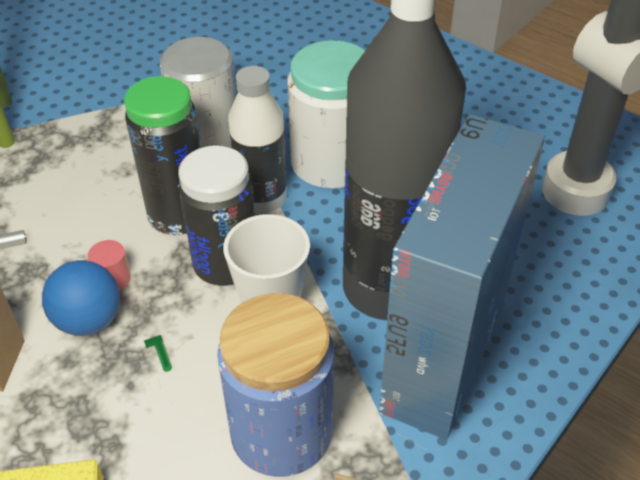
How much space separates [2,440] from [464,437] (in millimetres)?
375

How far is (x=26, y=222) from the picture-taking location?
33.57 inches

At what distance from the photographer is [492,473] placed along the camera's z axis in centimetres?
66.6

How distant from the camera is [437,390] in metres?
0.641

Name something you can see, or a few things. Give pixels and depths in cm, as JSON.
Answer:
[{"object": "hex key", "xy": [160, 351], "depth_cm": 73.7}, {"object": "cylinder", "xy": [112, 260], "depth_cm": 77.0}]

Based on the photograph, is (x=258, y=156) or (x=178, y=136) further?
(x=258, y=156)

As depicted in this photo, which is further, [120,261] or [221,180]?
[120,261]

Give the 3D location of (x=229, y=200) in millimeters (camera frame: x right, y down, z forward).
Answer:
(-77, -33, 716)

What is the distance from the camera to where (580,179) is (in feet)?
2.740

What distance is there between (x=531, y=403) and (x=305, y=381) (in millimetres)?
232

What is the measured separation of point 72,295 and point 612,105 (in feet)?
1.656

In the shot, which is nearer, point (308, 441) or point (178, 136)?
point (308, 441)

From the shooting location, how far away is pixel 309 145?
33.15 inches

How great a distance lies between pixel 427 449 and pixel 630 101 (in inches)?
68.32

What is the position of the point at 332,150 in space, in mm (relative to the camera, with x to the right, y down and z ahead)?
(12, -89, 838)

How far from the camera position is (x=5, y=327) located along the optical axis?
0.711 metres

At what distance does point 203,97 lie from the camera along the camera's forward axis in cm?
85.1

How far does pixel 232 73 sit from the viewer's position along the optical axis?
86.4 cm
